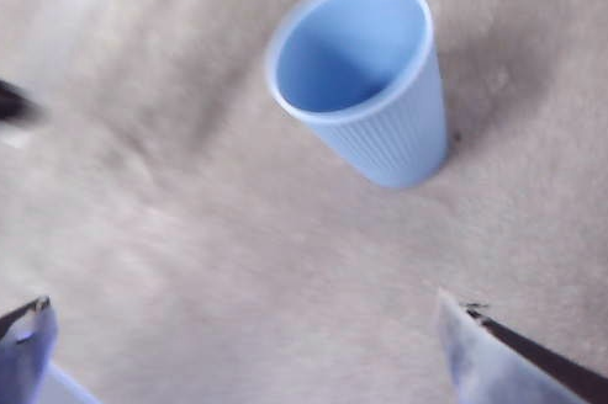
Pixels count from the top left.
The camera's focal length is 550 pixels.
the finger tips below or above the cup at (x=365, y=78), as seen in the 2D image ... Below.
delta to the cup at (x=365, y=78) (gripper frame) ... 7.0 cm right, 2.2 cm up and 23.0 cm forward.
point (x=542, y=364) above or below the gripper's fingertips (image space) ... Below.
